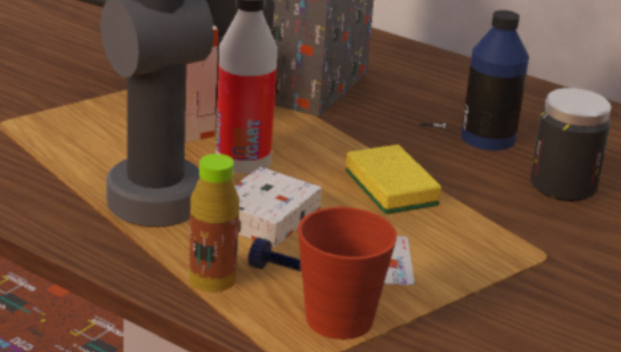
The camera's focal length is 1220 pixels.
1. Compared with the spot at pixel [224, 165], is the box at [325, 9] closer to the camera? Write 1 for yes and 0 for no.
0
2. Compared with the sponge at [392, 179], is the bottle at [214, 226] closer to the camera? Write 1 for yes and 0 for no.
1
3. Compared with the spot at pixel [315, 264], is the spot at pixel [263, 189] closer to the camera? Write 1 for yes and 0 for no.
0
4. please estimate depth for the spot at pixel [321, 332]
I need it in millimeters.
Approx. 1076 mm.
5. What's the range from the camera to the spot at pixel [204, 268] in millimeters?
Approx. 1113 mm.
6. I'd like the distance from the camera to the spot at pixel [152, 195]. I need it in millimeters.
Approx. 1201 mm.
7. Estimate the camera's range to the spot at pixel [176, 137]. I need it in millimeters.
Approx. 1198 mm.
8. Give me the direct distance from the bottle at [214, 226] to the box at [325, 9]. I need it in millimeters.
Approx. 399 mm.
